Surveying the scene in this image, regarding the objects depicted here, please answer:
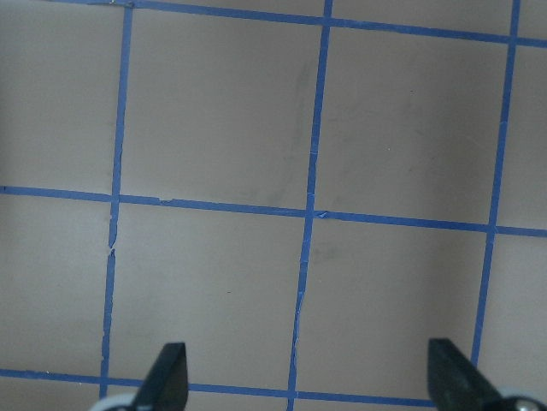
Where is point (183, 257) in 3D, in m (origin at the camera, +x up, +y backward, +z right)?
(-0.064, -0.503, -0.116)

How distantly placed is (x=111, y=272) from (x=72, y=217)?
0.276 feet

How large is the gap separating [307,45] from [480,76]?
221 mm

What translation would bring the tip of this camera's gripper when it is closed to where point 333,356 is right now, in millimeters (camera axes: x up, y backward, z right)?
(-137, -357, 65)

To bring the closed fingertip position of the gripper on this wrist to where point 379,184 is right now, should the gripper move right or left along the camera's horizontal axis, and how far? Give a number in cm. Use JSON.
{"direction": "right", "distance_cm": 12.0}

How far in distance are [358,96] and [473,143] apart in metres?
0.159

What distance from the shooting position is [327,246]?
19.98 inches

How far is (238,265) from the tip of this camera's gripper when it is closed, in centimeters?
35.1

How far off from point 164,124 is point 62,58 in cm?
14.6

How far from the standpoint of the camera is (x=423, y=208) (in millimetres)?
507

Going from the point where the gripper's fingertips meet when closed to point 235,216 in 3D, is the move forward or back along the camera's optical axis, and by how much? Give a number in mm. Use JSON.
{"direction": "forward", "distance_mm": 341}

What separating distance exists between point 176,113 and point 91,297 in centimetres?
25.6

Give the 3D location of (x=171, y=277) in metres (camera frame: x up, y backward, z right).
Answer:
(-0.090, -0.505, -0.131)

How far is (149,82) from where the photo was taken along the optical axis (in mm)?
487

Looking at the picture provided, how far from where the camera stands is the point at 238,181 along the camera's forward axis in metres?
0.499

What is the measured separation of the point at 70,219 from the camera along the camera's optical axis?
19.53 inches

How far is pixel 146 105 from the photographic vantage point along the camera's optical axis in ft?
1.604

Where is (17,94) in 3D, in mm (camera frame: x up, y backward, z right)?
(138, -484, -315)

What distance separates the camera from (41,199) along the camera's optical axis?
1.619 feet

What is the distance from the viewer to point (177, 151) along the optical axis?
0.494m

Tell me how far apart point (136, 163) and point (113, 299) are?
0.175 m

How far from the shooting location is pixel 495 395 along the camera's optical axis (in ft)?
0.362
